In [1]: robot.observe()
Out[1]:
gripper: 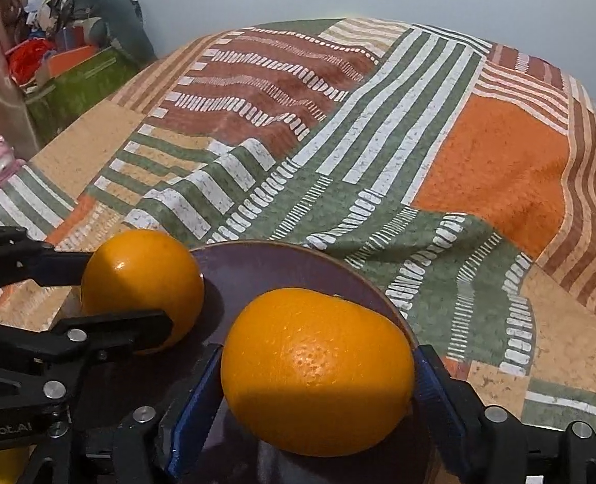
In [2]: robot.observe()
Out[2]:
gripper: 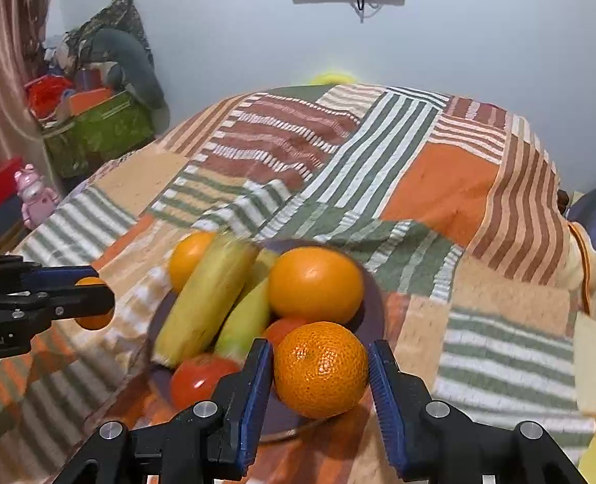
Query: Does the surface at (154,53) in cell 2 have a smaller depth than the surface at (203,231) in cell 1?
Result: No
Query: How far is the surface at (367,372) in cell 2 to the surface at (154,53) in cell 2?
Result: About 169.6 cm
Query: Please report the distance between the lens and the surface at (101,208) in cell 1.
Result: About 26.3 cm
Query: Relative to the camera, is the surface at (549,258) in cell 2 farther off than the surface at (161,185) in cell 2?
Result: No
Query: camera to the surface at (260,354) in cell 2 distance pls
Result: About 10.4 cm
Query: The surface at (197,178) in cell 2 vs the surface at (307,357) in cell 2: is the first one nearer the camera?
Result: No
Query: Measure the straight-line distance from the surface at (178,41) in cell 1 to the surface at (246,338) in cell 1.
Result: About 146.8 cm
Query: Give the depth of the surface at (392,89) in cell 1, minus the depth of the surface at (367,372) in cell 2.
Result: 16.8 cm
